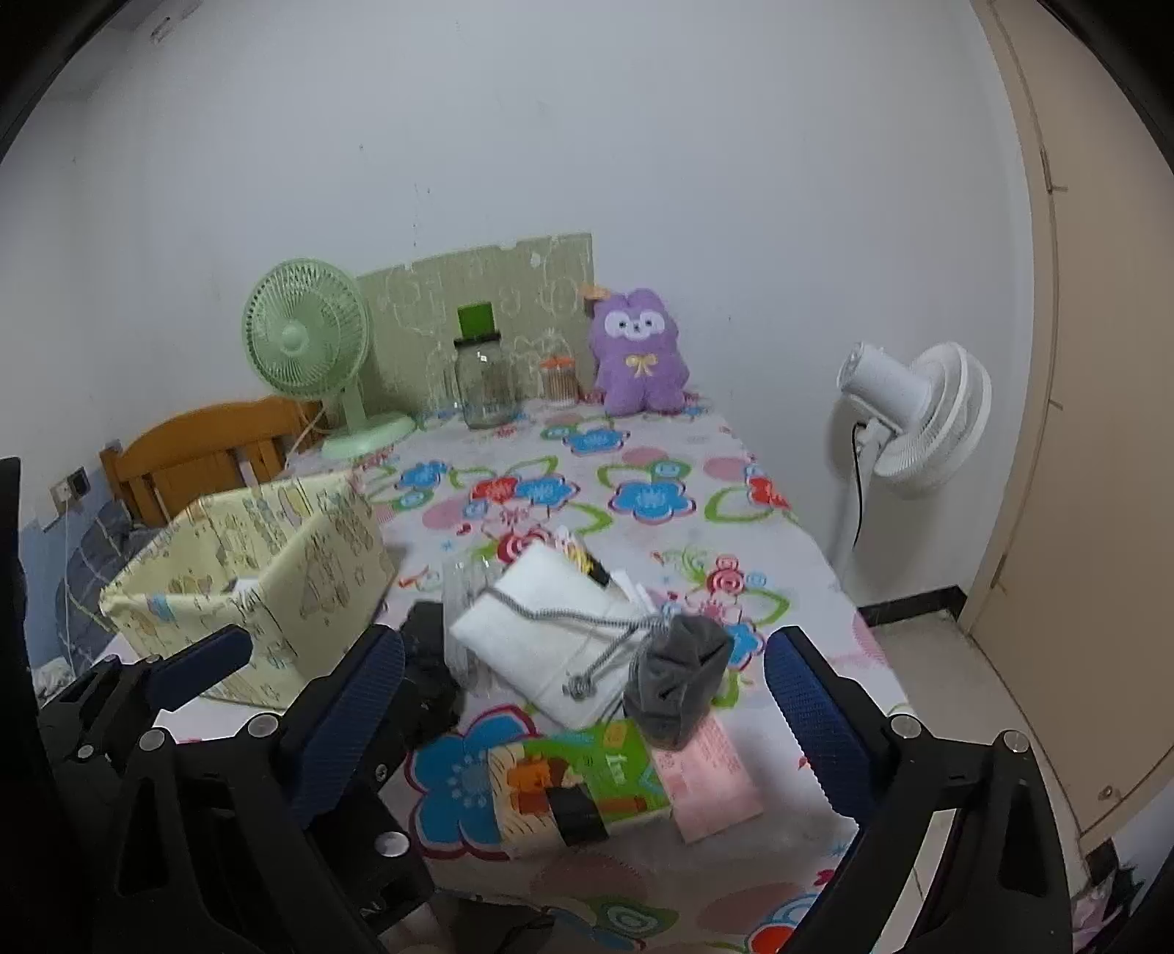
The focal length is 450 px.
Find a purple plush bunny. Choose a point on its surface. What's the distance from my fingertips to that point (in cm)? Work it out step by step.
Where the fingertips would meet: at (587, 627), depth ~ 12.9 cm
Purple plush bunny: at (633, 332), depth ~ 63.8 cm
Forward = object depth - fingertip depth = 63.8 - 12.9 = 50.9 cm
Right of the fingertips ~ 7.3 cm
Down from the fingertips ~ -29.0 cm
Total distance = sqrt(forward**2 + right**2 + down**2) = sqrt(50.9**2 + 7.3**2 + (-29.0)**2) = 59.0 cm
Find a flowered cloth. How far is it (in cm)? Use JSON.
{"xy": [670, 501], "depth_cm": 41.8}
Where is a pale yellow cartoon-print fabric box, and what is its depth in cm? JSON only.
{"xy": [307, 558], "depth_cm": 23.4}
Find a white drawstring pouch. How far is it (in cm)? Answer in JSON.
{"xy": [536, 657], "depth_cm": 21.5}
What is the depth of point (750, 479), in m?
0.439
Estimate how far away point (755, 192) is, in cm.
60.4
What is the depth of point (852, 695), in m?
0.079
